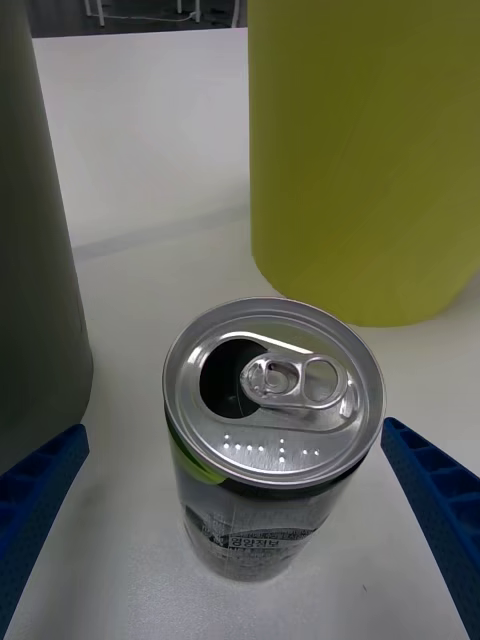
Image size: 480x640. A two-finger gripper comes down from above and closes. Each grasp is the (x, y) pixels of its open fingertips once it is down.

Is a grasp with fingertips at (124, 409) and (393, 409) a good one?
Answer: Yes

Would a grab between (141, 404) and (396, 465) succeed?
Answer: Yes

